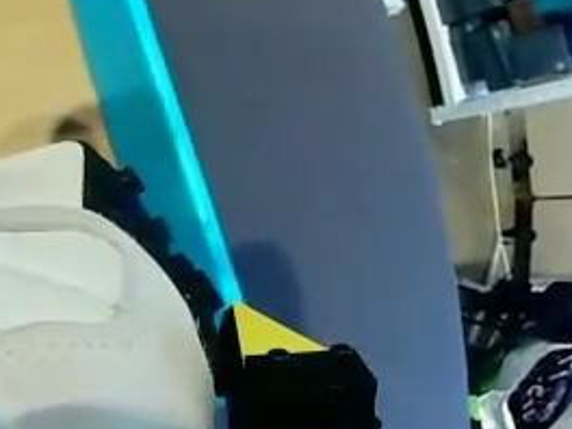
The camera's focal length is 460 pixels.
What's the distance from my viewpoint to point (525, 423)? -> 1.138 m
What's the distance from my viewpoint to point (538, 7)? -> 1.142 m
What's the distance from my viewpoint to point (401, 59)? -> 0.466 m
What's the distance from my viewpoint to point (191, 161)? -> 0.204 m
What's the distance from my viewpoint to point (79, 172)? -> 0.109 m
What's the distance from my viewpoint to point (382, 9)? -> 0.451 m
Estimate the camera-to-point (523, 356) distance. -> 1.227 m
